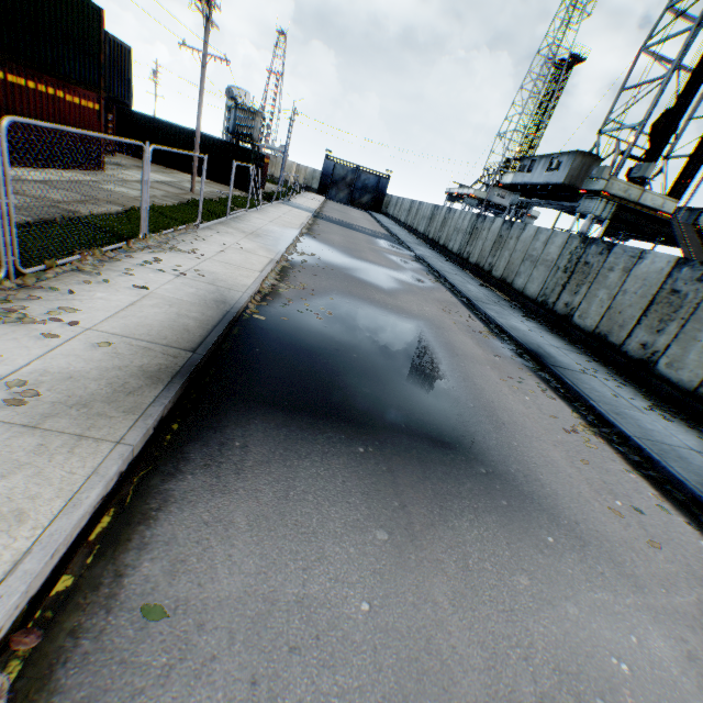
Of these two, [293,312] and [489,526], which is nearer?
[489,526]

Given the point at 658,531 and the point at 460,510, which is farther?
the point at 658,531

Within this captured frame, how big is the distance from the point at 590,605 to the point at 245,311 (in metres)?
6.65

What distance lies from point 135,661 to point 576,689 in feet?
10.1

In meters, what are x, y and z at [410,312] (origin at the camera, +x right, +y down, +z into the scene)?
(1.78, -1.18, 10.62)

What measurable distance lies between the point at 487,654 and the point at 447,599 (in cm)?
42

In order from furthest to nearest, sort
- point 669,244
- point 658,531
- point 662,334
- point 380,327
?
point 669,244 → point 662,334 → point 380,327 → point 658,531

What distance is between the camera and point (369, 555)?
3.11m

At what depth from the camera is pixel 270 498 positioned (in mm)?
3346

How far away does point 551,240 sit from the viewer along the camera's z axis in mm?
14938

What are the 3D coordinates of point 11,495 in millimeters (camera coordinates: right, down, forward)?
(-2422, 1029, 2504)

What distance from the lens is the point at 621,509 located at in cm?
479

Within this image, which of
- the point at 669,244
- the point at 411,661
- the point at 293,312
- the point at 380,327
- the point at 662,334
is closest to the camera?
the point at 411,661

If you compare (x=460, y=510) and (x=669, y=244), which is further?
(x=669, y=244)

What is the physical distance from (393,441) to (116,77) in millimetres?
25689

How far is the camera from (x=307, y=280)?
1049cm

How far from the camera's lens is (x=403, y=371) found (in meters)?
6.72

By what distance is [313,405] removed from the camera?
4887 millimetres

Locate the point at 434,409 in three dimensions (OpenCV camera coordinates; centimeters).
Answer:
(136, 95, 577)

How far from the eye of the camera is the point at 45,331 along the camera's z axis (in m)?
4.32

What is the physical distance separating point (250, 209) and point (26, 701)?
67.2 ft

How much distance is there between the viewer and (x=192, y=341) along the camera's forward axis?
5.11 m

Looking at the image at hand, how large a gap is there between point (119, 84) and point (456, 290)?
21836 millimetres
